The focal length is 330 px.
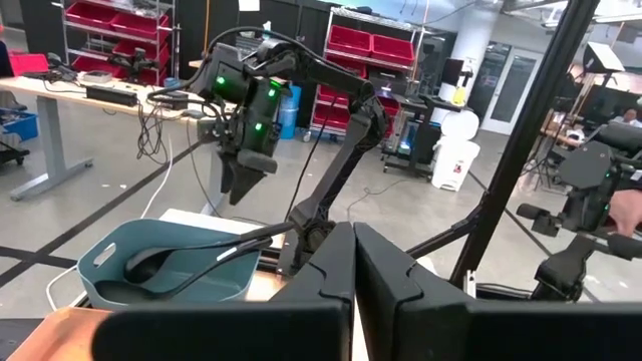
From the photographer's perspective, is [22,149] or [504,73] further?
[504,73]

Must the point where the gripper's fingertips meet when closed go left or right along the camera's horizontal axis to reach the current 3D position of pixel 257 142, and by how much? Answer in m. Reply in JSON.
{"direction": "left", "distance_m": 0.117}

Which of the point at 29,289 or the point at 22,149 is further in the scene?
the point at 22,149

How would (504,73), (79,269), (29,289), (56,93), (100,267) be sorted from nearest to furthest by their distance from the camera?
(79,269)
(100,267)
(29,289)
(56,93)
(504,73)

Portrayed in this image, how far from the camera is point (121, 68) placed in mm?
2637

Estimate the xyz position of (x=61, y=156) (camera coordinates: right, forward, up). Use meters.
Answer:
(-2.035, 2.495, 0.206)

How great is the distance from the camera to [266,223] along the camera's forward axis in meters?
2.60

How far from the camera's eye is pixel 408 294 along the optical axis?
6.1cm

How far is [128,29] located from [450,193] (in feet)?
15.39

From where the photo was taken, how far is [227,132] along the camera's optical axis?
0.51m

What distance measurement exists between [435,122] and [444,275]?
2.24 meters

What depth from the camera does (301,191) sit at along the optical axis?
10.643ft

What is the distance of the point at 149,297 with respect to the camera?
0.59m

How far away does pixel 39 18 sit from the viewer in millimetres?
4341

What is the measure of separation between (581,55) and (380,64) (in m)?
2.80

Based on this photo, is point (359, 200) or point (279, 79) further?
point (359, 200)

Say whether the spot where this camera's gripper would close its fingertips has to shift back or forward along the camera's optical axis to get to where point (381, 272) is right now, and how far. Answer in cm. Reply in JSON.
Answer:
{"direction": "back", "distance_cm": 3.9}

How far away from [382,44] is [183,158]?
3.03 meters

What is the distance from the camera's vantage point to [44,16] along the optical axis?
433.0 cm

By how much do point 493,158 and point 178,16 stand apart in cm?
509.7

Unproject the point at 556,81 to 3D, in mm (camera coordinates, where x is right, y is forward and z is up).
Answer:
(409, 564, 179)

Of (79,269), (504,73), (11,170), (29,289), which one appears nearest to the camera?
(79,269)

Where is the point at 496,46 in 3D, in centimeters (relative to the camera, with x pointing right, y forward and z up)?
(259.0, 483.5, 205.6)

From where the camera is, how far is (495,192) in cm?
65.7

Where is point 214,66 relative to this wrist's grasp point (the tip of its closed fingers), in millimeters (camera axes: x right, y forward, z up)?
(-171, 366, 191)

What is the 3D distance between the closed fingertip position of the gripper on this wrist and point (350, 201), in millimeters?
3136

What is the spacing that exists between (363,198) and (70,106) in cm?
370.5
